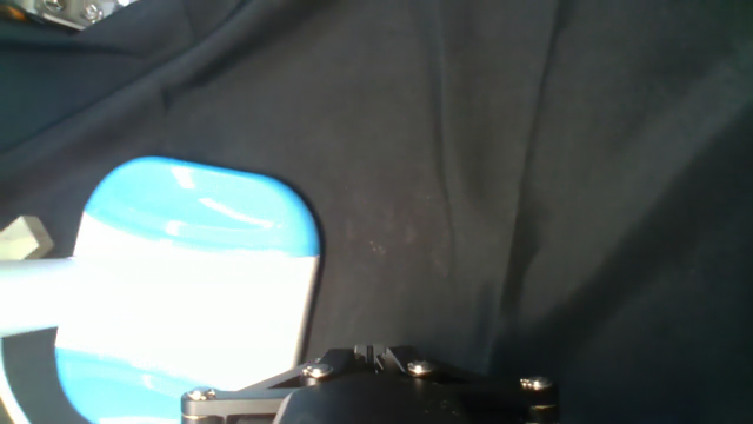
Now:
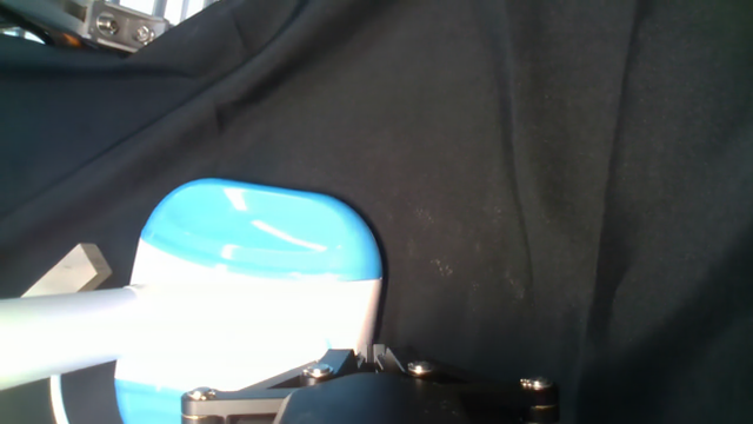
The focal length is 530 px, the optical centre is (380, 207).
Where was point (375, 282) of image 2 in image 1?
[314, 259]
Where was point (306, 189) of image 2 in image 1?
[250, 170]
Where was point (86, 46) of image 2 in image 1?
[32, 21]
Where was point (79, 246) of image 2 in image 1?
[21, 219]
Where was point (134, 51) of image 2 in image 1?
[82, 28]
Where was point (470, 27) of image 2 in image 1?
[408, 25]
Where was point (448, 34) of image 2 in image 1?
[388, 31]
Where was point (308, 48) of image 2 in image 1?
[255, 36]
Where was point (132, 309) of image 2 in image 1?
[75, 279]
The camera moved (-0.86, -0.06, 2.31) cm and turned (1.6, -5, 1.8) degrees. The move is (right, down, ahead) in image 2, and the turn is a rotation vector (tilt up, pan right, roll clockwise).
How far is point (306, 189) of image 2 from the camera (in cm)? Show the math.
Same point in image 1: (250, 170)
Lens distortion: small
Without the rotation = (250, 170) rotated by (-1.6, 5, -1.8) degrees = (297, 189)
Shift in x = 297 - 306 = -9 px, too small to triangulate
Estimated depth: about 32.1 cm
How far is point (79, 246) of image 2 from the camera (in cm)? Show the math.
Same point in image 1: (21, 219)
Lens distortion: small
Without the rotation = (21, 219) rotated by (-1.6, 5, -1.8) degrees = (85, 243)
Shift in x = 85 - 79 = 6 px, too small to triangulate
Estimated depth: about 34.7 cm
